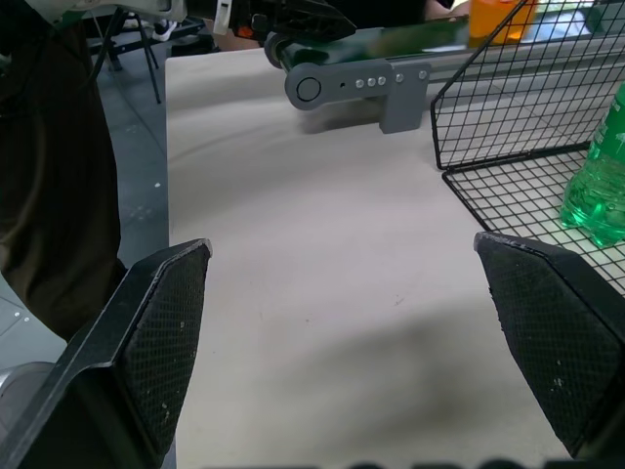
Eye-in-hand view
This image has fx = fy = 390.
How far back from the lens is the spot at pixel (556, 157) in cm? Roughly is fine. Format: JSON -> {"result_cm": 36}
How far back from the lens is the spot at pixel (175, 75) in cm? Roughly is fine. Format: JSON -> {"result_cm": 51}
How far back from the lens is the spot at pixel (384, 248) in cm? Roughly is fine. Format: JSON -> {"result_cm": 28}
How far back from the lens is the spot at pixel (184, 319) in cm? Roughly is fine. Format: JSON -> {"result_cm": 8}
